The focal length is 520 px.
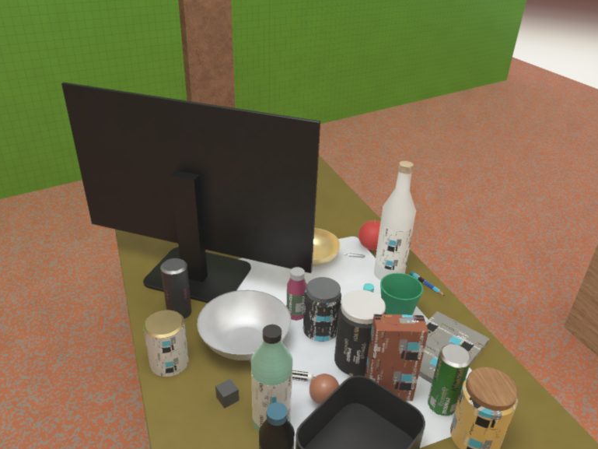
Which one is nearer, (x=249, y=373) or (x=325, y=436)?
(x=325, y=436)

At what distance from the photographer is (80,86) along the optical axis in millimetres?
1081

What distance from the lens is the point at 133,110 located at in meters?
1.069

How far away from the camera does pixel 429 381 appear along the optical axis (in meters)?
0.998

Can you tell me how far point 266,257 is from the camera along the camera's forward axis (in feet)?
3.789

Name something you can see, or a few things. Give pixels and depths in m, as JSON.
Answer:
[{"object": "jar", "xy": [321, 309], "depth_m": 1.026}, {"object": "bottle", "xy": [296, 293], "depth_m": 1.093}, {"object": "monitor", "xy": [198, 181], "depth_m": 1.097}]

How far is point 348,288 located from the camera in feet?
4.046

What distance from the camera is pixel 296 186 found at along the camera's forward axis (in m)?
1.035

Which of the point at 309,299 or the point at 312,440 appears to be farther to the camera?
the point at 309,299

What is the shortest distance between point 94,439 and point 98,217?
36.43 inches

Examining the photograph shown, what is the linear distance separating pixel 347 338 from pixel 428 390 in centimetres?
19.0

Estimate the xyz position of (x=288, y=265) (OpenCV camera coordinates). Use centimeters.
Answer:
(-2.2, 9.1, 114.6)

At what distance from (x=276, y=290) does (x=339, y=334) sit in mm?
280

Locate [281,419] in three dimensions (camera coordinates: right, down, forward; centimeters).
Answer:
(-2.4, 27.5, 72.8)

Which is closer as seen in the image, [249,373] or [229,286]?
[249,373]

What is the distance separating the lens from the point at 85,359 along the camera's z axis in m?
2.060

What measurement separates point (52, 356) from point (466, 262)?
6.535 ft

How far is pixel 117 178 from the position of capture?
1176 mm
